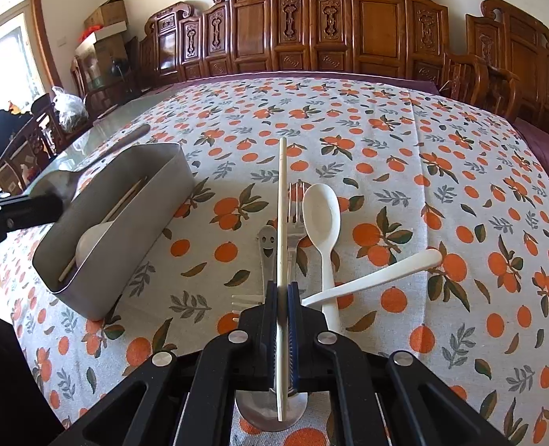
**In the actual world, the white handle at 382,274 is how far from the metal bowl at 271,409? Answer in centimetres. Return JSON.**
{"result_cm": 10.8}

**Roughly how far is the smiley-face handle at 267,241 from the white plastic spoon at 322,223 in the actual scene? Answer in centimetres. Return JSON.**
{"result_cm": 5.0}

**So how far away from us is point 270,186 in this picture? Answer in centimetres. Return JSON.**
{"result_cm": 26.2}

